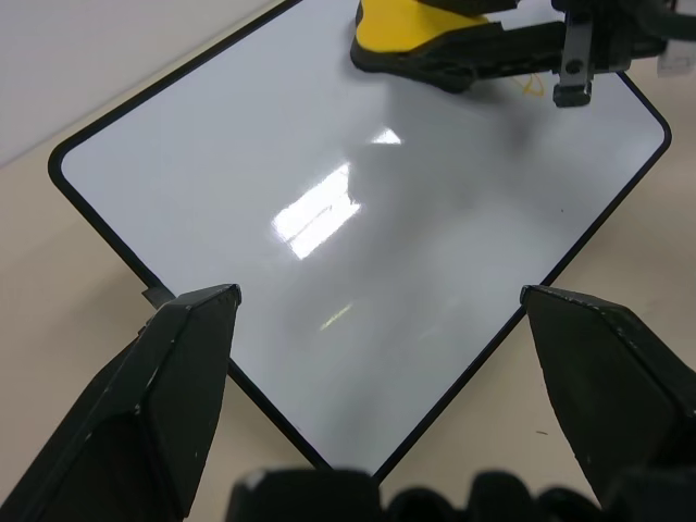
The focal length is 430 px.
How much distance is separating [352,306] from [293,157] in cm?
7.0

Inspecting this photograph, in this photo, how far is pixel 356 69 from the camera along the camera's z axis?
205 millimetres

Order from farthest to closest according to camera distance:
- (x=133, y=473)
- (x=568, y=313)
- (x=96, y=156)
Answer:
(x=96, y=156), (x=568, y=313), (x=133, y=473)

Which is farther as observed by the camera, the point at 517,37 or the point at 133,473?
the point at 517,37

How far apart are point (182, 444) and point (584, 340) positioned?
0.238 feet

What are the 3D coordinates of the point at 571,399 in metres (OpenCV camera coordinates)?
(0.043, 0.026, 0.082)

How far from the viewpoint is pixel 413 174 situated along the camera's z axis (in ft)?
0.656

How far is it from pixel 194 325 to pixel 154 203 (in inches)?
4.11

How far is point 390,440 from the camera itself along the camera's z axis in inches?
6.64

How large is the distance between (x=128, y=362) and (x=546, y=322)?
83 mm

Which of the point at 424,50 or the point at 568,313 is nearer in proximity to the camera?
the point at 568,313

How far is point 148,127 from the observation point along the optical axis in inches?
6.54

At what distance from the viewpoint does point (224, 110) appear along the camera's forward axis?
17.9 centimetres

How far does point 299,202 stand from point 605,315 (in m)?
0.132

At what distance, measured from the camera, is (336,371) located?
16.9 cm

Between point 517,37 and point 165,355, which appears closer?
point 165,355

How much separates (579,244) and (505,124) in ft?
0.232

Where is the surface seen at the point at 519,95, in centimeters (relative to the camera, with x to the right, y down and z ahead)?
(8.9, -8.7, 22.0)

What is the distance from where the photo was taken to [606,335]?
0.073 meters

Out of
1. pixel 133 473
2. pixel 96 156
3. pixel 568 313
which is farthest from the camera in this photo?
pixel 96 156

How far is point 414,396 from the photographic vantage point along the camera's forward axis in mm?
176

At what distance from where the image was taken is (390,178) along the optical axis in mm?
197

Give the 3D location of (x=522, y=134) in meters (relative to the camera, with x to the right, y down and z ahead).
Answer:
(0.089, -0.066, 0.217)
